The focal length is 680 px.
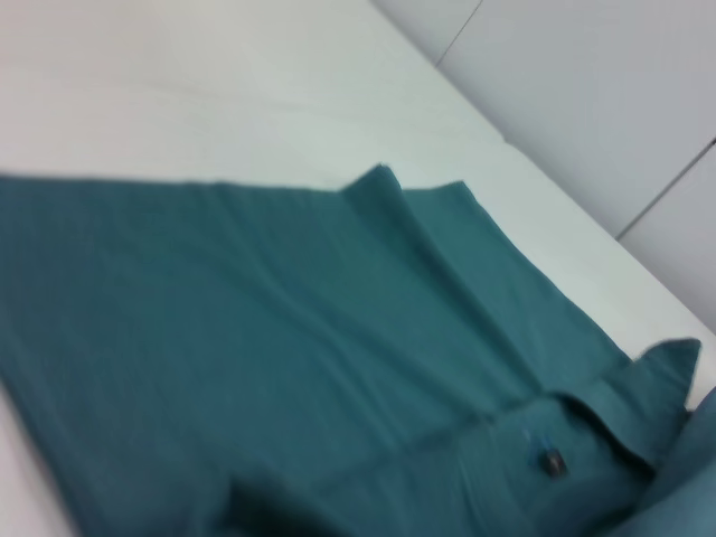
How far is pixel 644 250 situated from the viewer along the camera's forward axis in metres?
0.937

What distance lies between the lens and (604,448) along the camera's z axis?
0.470m

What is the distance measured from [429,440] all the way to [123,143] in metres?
0.253

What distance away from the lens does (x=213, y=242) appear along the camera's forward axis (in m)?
0.396

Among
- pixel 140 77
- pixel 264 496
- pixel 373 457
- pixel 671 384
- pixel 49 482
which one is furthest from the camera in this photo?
pixel 671 384

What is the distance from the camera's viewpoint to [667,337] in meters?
0.736

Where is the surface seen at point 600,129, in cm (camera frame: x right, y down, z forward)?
(34.7, -20.1, 95.6)

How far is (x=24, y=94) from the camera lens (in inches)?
15.63

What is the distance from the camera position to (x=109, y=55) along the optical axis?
0.487m

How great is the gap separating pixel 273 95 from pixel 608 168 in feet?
1.810

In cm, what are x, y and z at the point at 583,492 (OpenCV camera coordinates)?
(14.1, 13.3, 41.8)

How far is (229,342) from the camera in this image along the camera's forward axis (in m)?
0.339

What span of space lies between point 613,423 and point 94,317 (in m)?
0.368

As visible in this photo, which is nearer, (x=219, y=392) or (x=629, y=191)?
(x=219, y=392)

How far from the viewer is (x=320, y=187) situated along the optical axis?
0.525 metres

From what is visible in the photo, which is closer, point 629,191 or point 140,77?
point 140,77

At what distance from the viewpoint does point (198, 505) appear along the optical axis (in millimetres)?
265

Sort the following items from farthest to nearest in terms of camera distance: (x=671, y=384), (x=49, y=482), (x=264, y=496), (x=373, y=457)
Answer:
(x=671, y=384) > (x=373, y=457) > (x=264, y=496) > (x=49, y=482)

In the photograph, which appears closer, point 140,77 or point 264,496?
point 264,496

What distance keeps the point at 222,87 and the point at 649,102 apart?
2.034 ft

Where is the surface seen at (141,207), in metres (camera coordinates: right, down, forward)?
(-0.116, -0.037, 0.382)

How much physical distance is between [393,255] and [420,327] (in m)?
0.067

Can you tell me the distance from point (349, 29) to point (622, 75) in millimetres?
374
